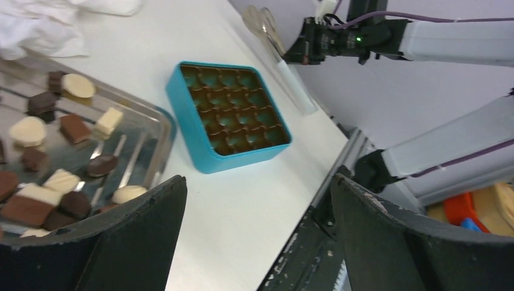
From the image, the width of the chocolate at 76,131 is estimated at 0.03 metres.
